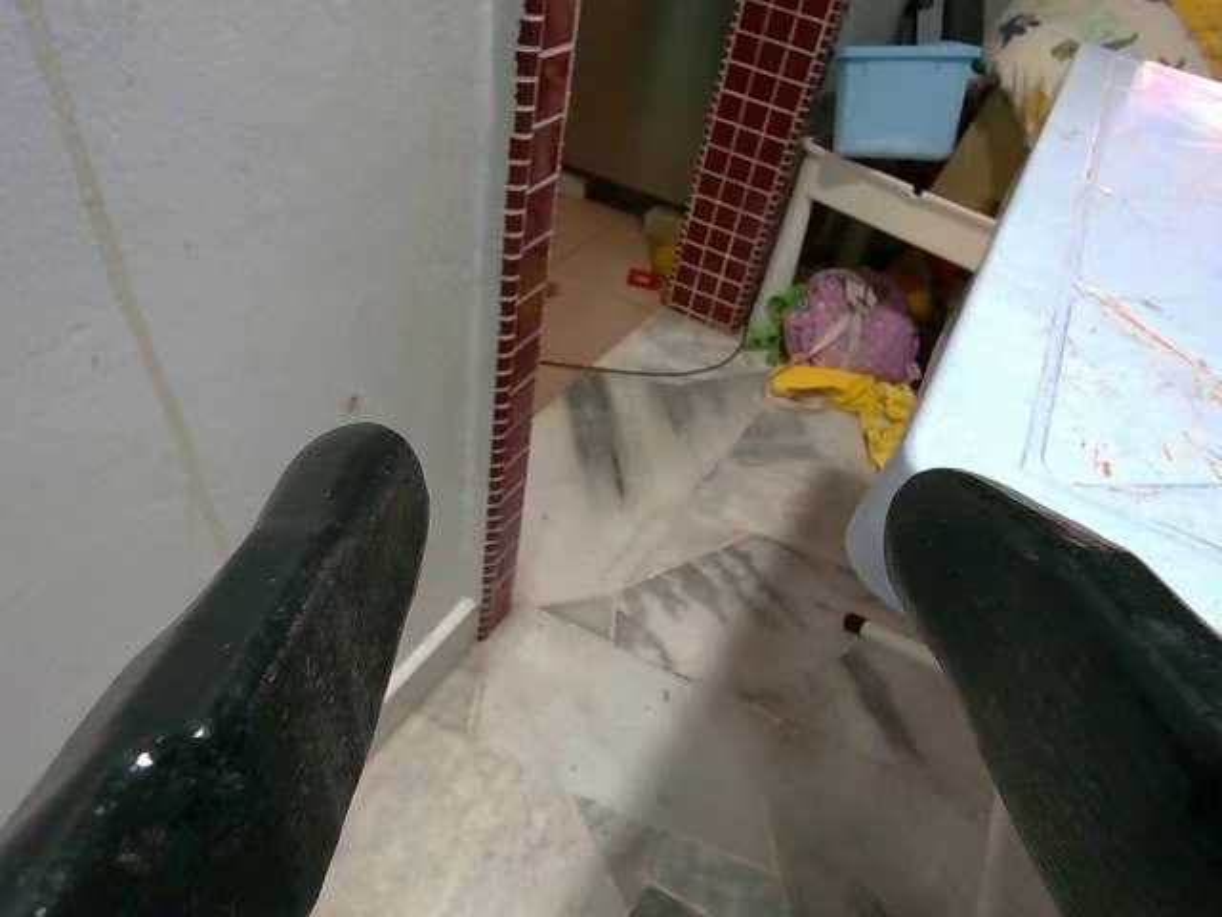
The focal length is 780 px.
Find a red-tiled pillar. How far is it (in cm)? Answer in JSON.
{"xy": [783, 39], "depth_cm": 127.7}
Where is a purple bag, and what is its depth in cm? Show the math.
Pixel: (850, 325)
Opposite edges: (847, 370), (866, 270)
Apparent size = sqrt((866 - 847)**2 + (370 - 270)**2) = 102 px
Real size ~ 20.0 cm
Depth = focal length * real size / apparent size = 780 * 20.0 / 102 = 152.9 cm
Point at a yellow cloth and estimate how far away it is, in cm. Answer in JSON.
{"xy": [881, 405], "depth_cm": 146.2}
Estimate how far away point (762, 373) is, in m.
1.52
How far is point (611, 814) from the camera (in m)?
0.86
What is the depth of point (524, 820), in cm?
83.8
